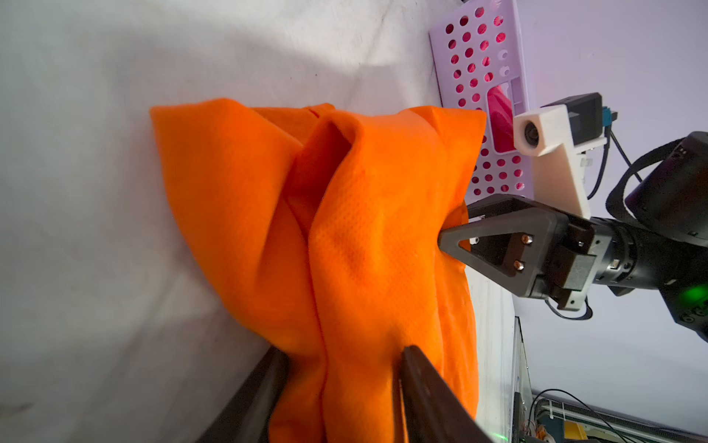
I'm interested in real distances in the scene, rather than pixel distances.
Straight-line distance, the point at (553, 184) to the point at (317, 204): 216 mm.
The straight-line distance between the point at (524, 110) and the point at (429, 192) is 229 mm.
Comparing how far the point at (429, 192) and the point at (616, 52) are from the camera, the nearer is the point at (429, 192).
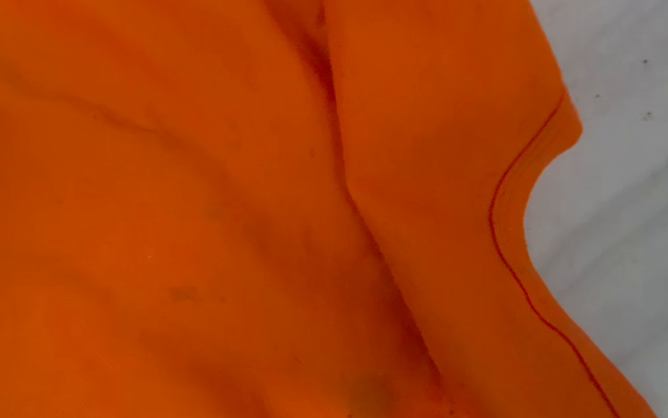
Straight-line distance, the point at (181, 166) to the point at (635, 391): 190 mm.
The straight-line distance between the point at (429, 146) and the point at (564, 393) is 96 mm.
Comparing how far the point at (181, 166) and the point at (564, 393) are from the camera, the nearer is the point at (564, 393).
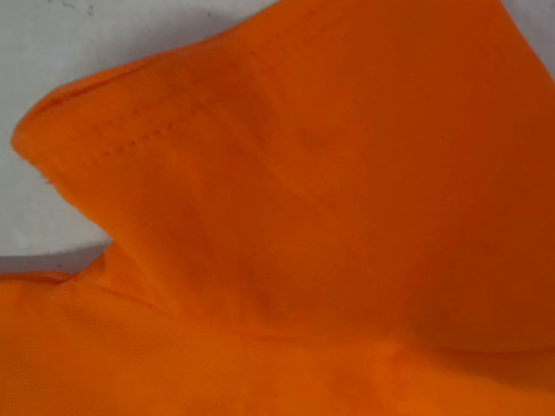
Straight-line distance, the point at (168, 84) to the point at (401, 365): 108 mm.
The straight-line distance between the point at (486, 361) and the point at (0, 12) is 186 mm.
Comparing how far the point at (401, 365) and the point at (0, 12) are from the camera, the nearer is the point at (401, 365).
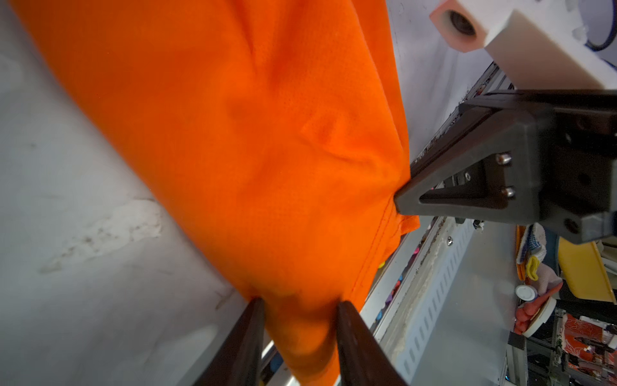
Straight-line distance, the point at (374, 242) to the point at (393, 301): 84 mm.
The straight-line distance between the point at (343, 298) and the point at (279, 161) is 70 mm.
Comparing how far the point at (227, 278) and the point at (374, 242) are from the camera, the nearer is the point at (227, 278).
